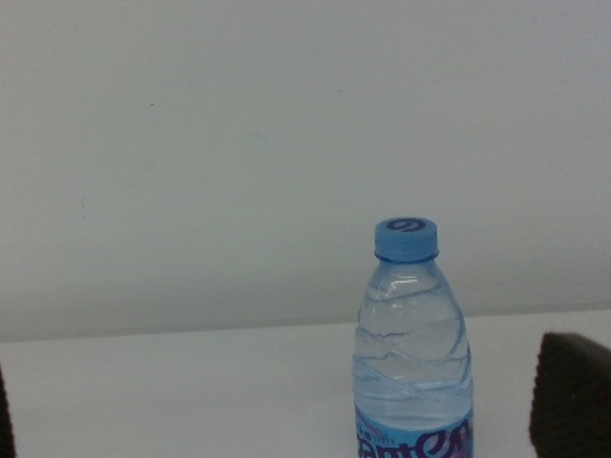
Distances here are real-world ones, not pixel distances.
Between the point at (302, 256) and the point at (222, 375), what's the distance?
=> approximately 15.7cm
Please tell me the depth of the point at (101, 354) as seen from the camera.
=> approximately 57.4cm
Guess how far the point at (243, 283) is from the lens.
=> approximately 64.9cm
